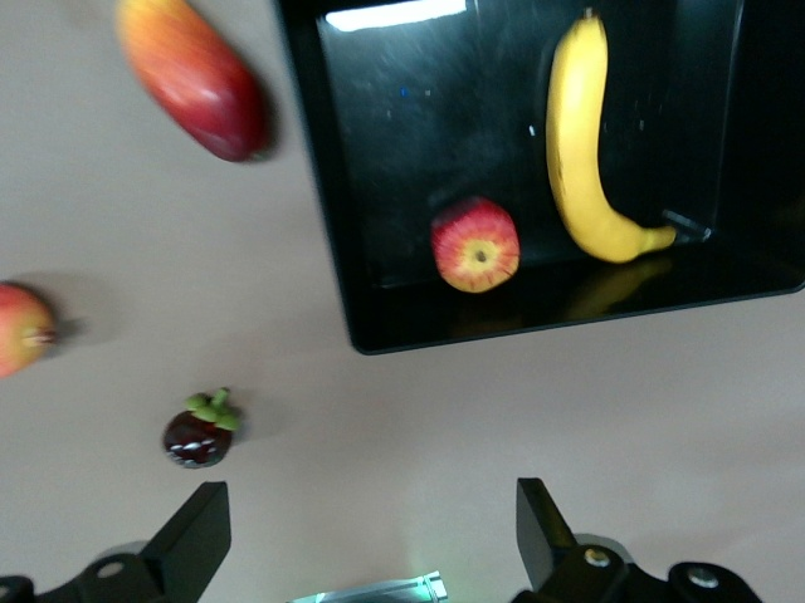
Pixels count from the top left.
In the left-right direction, the small dark mangosteen at (x=196, y=431) is displaced from the claw by 17.9 centimeters left.
